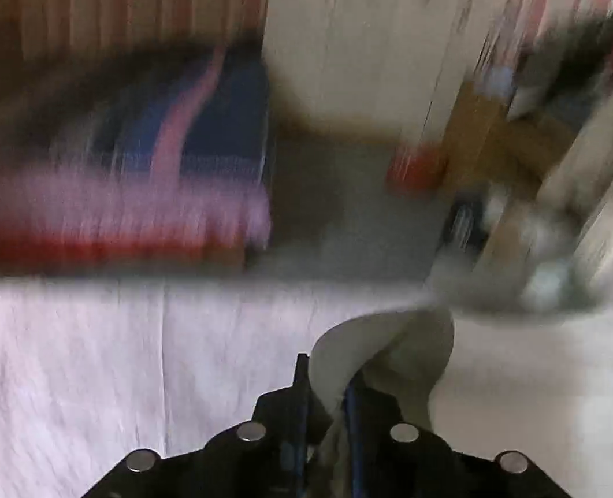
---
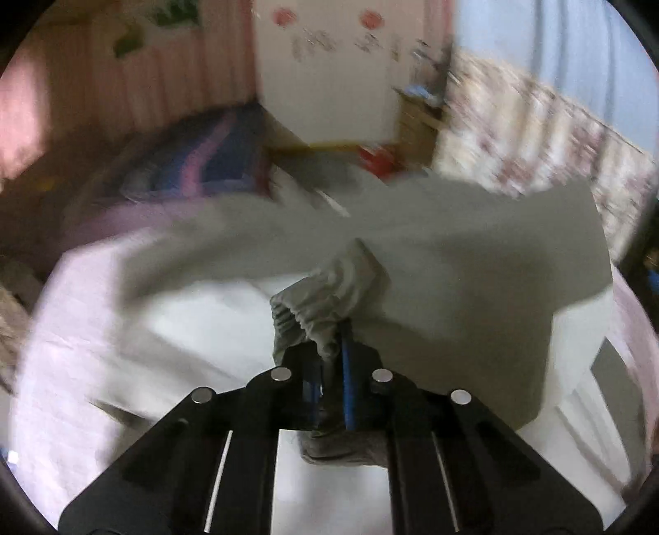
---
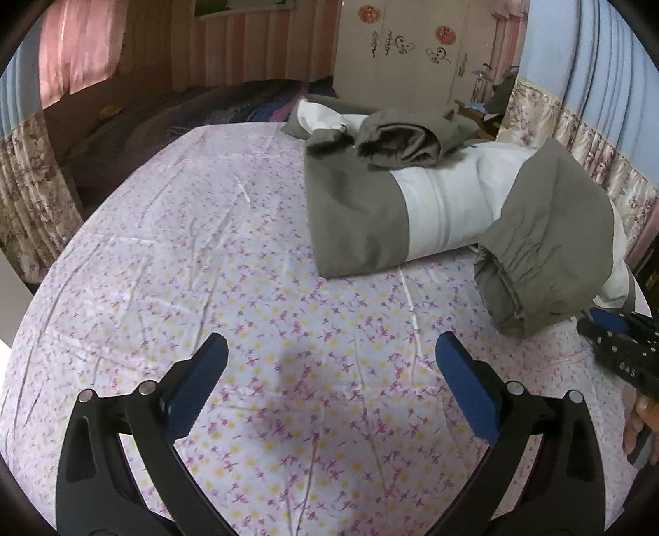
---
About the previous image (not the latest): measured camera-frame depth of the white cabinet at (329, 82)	75 inches
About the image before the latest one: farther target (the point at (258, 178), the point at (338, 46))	the point at (338, 46)
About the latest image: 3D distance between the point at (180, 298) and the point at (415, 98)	108 inches
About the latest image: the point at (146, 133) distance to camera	44 inches
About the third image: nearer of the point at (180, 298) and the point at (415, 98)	the point at (180, 298)
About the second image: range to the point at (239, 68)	80 inches
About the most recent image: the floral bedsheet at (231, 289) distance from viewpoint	7 inches
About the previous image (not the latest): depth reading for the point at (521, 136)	13 inches
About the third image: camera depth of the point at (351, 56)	72 inches
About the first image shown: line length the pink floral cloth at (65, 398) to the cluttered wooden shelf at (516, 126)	67 inches
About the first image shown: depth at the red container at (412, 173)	73 inches
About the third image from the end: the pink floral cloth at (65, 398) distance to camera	7 inches
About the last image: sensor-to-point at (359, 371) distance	6 inches
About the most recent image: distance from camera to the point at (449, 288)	8 inches
